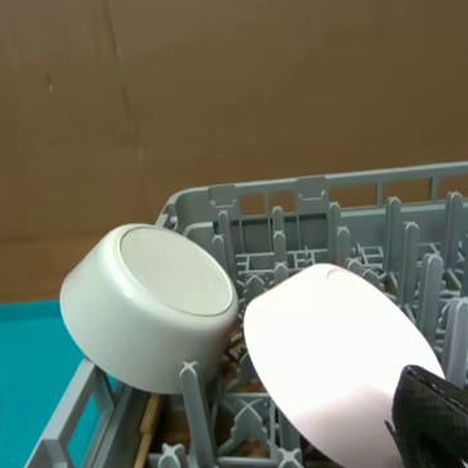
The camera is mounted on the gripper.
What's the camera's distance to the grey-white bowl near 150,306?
The camera is separated from the grey-white bowl near 150,306 by 230 millimeters.

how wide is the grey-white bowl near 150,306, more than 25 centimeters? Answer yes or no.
no

